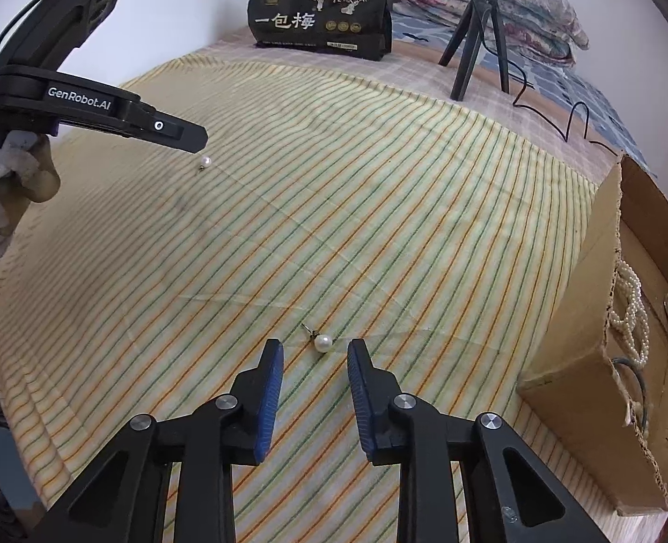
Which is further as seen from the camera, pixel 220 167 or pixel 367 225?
pixel 220 167

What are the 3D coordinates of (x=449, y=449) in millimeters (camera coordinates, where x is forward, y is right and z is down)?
(65, 33, 50)

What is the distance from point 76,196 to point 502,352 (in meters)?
0.361

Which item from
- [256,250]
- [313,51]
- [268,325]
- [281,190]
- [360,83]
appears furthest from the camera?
[313,51]

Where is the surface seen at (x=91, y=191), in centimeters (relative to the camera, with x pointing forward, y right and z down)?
(19.0, -22.3, -7.5)

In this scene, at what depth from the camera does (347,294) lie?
14.3cm

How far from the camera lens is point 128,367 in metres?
0.120

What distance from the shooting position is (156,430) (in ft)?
0.194

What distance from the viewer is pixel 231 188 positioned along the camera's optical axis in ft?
0.598

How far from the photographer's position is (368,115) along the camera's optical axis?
0.232 m

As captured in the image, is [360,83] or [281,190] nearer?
[281,190]

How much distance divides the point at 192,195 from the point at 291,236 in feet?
0.278

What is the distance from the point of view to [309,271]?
14.9 centimetres

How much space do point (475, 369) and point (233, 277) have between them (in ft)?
0.438

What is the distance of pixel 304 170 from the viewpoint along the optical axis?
7.48 inches

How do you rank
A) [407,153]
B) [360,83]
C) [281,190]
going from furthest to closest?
1. [360,83]
2. [407,153]
3. [281,190]

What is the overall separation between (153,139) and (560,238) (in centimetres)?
27.7

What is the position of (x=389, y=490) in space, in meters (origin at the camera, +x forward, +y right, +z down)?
(0.097, 0.026, 0.094)

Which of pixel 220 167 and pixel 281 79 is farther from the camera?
pixel 281 79

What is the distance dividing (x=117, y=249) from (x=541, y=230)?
11.83 inches

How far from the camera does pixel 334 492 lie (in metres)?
0.097

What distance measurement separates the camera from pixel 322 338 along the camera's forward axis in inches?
5.08

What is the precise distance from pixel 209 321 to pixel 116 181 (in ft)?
0.587
